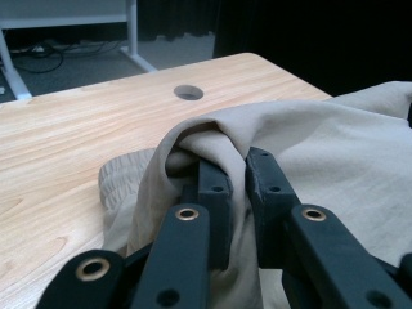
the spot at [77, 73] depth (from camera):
171 centimeters
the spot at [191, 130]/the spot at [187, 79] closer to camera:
the spot at [191, 130]
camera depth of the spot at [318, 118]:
15 centimeters
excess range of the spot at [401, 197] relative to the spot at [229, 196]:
6 centimeters
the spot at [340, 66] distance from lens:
103 centimeters
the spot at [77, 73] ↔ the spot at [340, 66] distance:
146 centimeters
